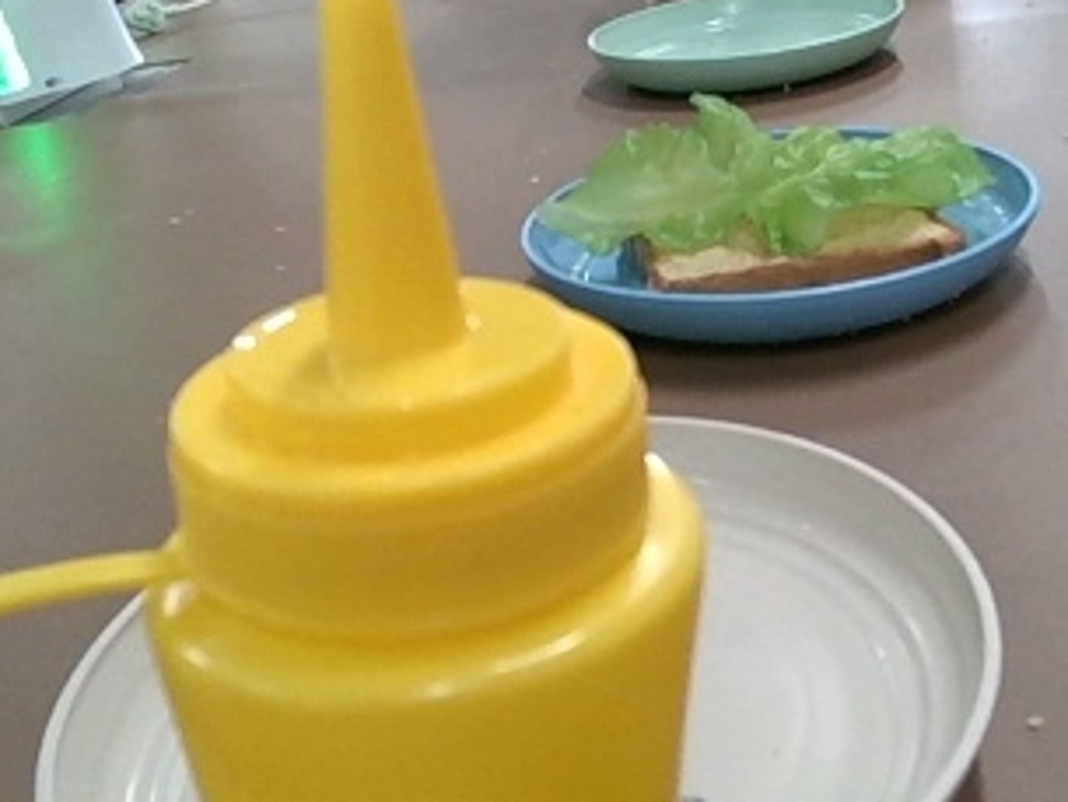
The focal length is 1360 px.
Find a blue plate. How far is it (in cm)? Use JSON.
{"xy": [793, 309], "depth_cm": 44.2}
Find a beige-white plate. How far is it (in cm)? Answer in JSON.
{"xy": [849, 642], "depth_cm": 29.7}
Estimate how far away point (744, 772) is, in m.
0.27
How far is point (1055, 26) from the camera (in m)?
0.85
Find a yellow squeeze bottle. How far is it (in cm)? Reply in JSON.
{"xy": [428, 604], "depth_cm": 8.5}
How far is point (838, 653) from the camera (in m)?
0.29
